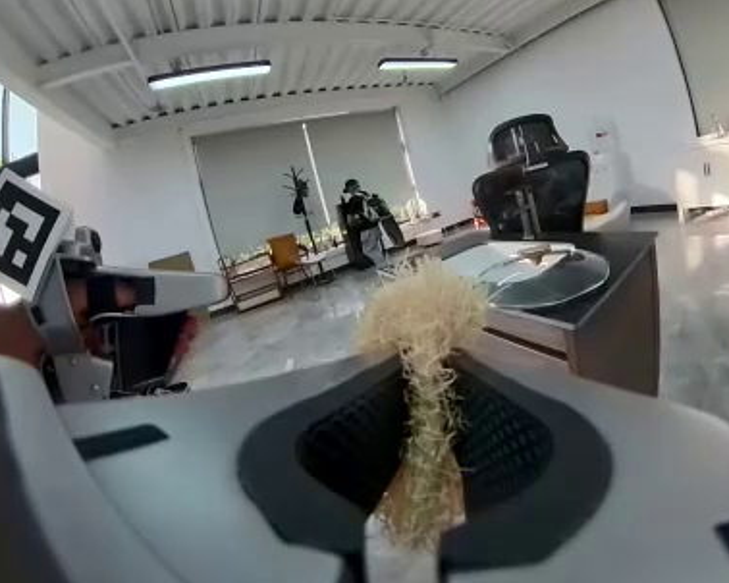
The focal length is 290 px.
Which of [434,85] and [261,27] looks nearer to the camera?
[261,27]

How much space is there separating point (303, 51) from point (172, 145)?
231.3 cm

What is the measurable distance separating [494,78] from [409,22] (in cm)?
192.5

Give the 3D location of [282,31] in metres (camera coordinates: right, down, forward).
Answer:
(-0.917, -2.283, 2.041)

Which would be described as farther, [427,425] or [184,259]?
[184,259]

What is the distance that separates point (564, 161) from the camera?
0.872m

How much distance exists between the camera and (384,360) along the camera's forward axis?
10.3 cm

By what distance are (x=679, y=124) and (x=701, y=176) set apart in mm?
789

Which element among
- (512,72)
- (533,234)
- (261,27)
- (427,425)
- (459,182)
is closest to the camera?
(427,425)

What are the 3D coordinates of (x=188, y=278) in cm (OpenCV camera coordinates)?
(-12.6, -0.4, 20.6)

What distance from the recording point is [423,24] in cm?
236.5

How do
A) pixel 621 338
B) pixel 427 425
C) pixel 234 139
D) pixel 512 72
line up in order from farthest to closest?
pixel 234 139 > pixel 512 72 > pixel 621 338 > pixel 427 425

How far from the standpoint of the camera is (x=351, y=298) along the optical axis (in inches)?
134.06

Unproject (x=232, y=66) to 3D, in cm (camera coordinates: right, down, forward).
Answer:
(-135.1, -192.9, 214.9)

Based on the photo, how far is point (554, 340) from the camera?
0.440 meters

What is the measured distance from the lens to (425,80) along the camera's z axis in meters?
4.178

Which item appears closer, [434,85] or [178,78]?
[178,78]

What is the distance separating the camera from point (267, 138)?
4.058m

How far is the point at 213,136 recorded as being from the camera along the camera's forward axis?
380.0 centimetres

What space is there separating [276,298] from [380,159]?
9.028 feet

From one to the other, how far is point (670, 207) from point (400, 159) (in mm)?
4148

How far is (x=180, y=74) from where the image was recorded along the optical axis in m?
1.979

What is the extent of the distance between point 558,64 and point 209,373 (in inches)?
205.56
